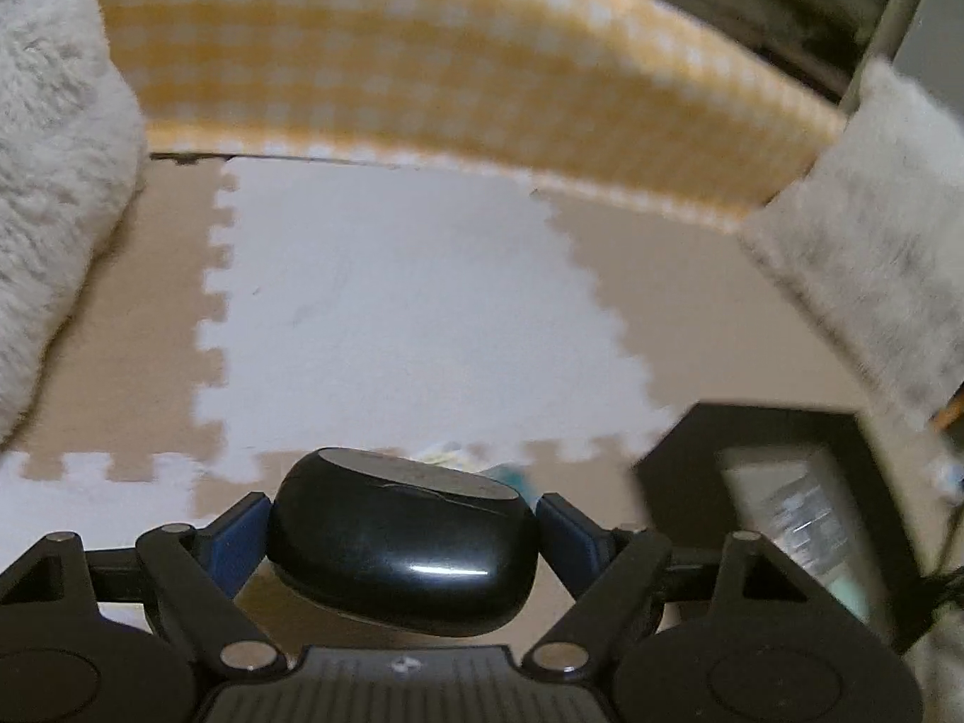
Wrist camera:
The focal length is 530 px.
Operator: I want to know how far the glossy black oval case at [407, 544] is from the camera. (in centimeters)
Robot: The depth is 12.0 cm.
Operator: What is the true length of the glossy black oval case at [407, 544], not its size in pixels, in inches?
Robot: It's about 2.7 in long.
